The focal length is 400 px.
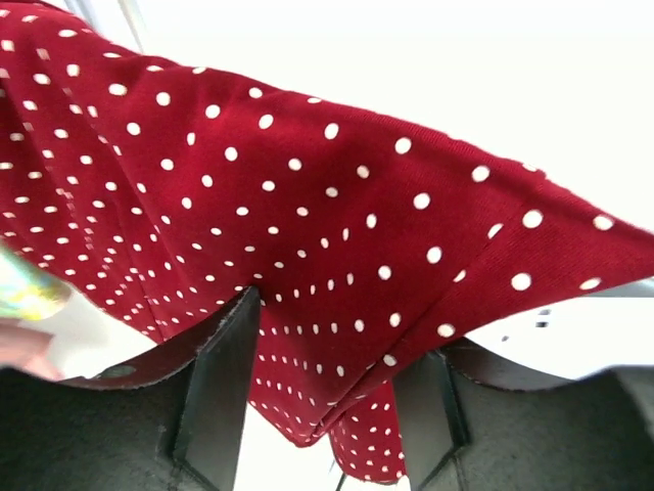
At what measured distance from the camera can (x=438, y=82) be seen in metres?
0.510

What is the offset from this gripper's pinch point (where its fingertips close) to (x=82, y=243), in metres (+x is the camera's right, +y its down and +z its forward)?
(-0.120, -0.022, 0.046)

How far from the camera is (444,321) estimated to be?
0.095 metres

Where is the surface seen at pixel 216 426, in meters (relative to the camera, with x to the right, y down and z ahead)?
(-0.027, 0.042, 0.093)

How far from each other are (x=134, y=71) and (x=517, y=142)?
0.520 metres

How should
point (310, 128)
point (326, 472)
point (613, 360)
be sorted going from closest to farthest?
1. point (310, 128)
2. point (613, 360)
3. point (326, 472)

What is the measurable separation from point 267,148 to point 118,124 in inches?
2.19

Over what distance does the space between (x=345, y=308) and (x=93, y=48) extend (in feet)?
0.378

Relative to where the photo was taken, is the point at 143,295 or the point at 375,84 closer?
the point at 143,295

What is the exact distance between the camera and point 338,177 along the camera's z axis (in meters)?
0.104

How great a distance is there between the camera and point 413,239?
0.313 feet

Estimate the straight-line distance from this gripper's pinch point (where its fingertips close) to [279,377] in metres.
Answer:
0.040

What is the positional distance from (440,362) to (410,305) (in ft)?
0.066

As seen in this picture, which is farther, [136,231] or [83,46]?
[136,231]

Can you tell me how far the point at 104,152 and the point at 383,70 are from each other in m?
0.455

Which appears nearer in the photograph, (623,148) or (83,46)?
(83,46)

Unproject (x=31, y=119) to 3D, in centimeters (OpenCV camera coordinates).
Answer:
(-11.5, -5.0, 15.2)

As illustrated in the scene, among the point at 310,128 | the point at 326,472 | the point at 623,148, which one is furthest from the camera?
the point at 623,148

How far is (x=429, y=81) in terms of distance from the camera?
51.3cm

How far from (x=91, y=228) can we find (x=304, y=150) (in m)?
0.124

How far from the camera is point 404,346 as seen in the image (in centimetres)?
10.6

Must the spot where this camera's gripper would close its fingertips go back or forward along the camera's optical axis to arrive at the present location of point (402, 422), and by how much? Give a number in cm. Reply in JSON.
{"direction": "back", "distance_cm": 2.8}

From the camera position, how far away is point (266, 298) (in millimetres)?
145

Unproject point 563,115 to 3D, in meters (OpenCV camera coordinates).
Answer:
(0.282, -0.161, 0.473)

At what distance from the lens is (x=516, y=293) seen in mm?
87

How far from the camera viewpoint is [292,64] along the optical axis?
0.572 metres

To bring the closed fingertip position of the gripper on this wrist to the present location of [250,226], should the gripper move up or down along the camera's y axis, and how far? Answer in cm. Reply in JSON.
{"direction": "up", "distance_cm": 2.6}
